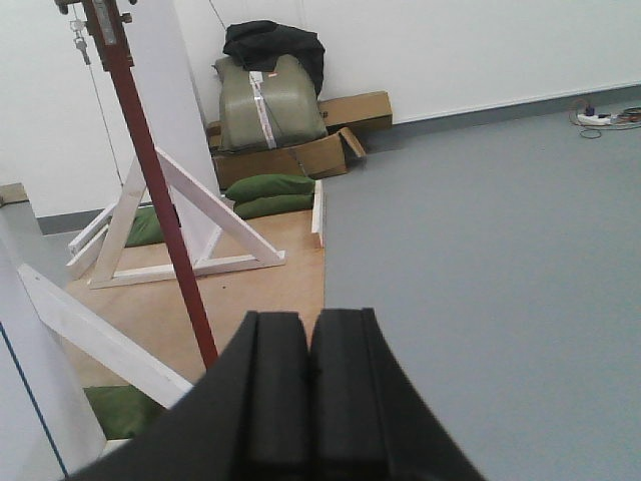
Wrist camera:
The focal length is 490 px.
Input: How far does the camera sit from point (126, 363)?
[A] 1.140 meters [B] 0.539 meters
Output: [A]
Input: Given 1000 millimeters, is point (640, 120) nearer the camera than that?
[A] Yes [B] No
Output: [B]
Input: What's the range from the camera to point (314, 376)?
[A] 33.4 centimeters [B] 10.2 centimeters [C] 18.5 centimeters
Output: [B]
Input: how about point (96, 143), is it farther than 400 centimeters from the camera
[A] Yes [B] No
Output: [B]
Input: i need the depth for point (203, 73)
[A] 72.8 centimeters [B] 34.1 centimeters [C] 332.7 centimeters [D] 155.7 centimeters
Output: [C]
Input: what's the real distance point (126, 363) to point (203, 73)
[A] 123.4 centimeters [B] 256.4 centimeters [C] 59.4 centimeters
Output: [B]
